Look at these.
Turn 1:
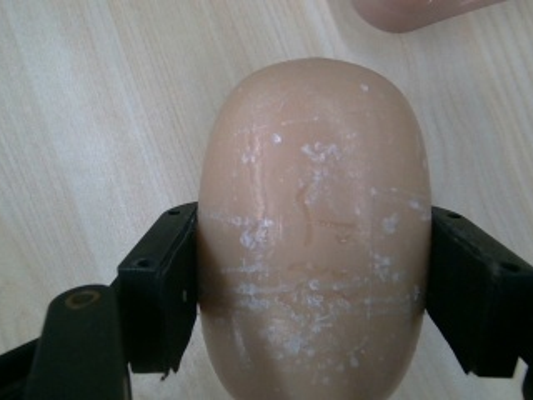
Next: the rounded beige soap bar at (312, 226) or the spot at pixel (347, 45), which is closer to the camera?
the rounded beige soap bar at (312, 226)
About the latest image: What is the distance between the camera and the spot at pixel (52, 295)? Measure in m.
0.149 m
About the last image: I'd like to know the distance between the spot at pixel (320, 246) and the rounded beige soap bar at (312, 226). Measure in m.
0.004 m
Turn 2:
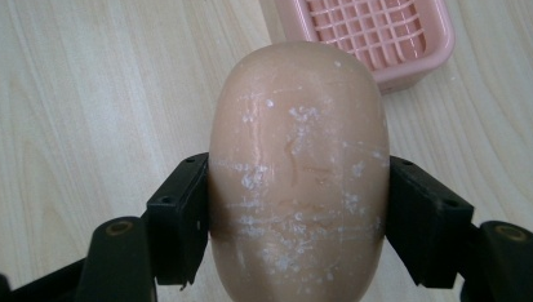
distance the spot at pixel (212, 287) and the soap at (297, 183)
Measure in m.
0.135 m
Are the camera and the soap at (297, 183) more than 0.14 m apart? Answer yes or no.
no
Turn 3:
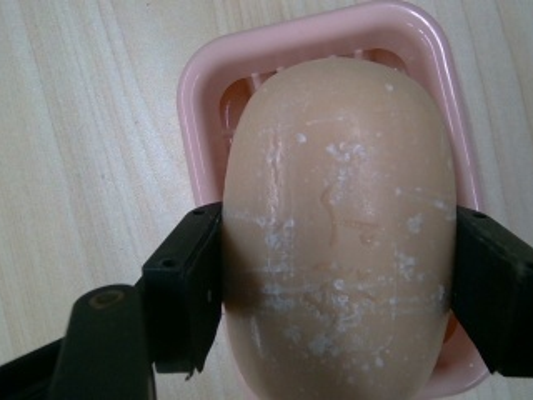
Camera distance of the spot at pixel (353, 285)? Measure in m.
0.070 m
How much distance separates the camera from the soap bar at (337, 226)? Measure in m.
0.070 m
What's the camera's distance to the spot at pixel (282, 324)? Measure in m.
0.074 m
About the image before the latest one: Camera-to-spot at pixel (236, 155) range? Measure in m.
0.074 m
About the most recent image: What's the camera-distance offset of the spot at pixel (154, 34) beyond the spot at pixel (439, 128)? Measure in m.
0.073 m
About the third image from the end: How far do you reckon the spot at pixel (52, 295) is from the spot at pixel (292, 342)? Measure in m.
0.122 m
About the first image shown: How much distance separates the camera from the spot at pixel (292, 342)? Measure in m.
0.071 m
